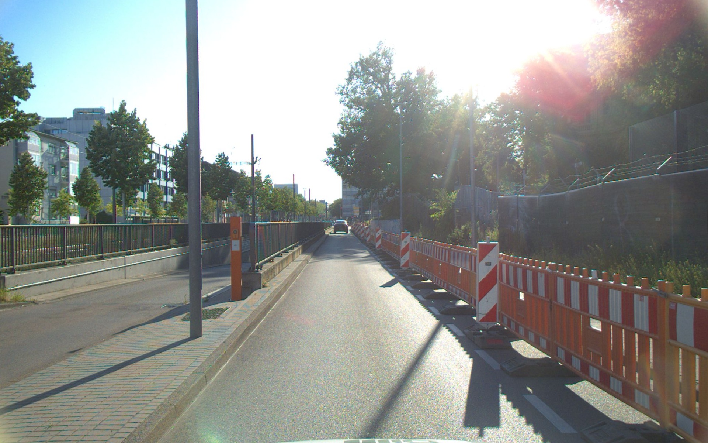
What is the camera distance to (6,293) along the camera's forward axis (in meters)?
12.2

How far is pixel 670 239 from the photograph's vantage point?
38.8 ft

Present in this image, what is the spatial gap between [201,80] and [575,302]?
5.04 meters

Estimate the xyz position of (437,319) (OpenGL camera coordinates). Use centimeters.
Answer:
(126, -158, -969)

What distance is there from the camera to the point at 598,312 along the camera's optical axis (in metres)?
5.37

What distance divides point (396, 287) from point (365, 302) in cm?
306

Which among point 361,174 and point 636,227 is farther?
point 361,174

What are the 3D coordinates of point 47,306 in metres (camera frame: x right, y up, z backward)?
(-6.34, -1.71, -12.08)

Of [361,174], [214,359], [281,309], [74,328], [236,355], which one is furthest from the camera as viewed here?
[361,174]

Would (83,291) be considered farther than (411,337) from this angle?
Yes

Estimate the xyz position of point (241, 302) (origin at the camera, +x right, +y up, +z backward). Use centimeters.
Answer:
(-215, -146, -1083)

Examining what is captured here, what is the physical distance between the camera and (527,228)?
21.0 m

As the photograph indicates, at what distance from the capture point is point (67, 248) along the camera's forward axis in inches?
617

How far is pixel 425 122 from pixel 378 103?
6.99 meters

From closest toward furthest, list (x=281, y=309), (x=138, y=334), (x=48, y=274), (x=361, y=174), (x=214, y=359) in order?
(x=214, y=359)
(x=138, y=334)
(x=281, y=309)
(x=48, y=274)
(x=361, y=174)

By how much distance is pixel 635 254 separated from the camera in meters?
12.3

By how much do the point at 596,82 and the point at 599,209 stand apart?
19.5 m

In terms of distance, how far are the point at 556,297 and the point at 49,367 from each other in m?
5.28

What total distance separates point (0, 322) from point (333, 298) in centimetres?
593

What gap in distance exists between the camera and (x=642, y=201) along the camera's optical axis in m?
12.9

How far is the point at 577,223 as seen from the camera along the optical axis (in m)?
16.5

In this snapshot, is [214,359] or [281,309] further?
[281,309]

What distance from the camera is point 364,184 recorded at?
69402mm
